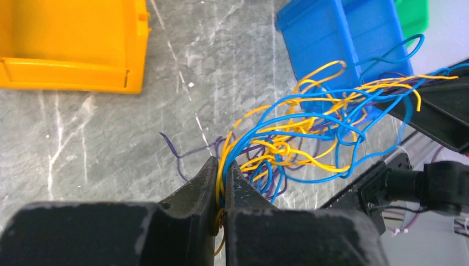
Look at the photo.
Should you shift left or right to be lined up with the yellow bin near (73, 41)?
left
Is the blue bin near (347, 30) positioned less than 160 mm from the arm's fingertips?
nope
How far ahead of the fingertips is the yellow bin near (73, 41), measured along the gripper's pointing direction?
151 mm
